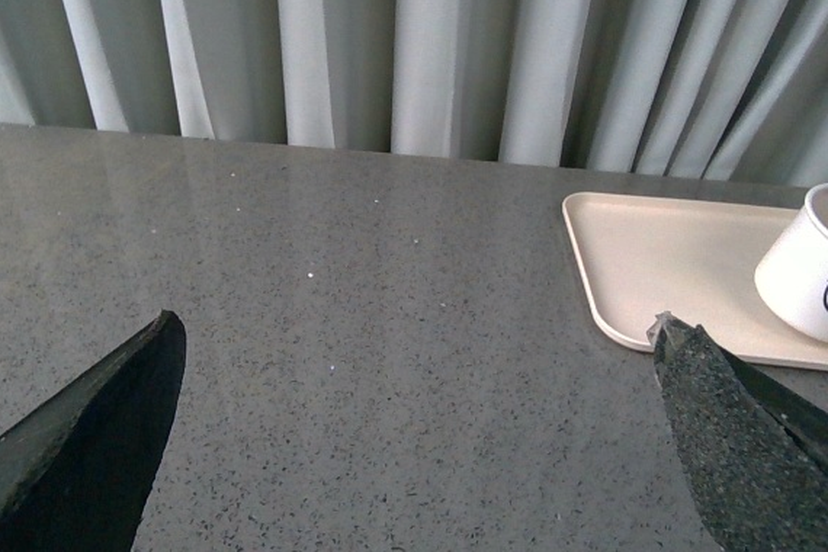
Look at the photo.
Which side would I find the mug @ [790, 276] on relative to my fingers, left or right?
right
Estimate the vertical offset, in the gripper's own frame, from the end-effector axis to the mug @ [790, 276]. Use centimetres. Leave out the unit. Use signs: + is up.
-17.0
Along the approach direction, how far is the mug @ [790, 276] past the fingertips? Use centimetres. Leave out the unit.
24.6
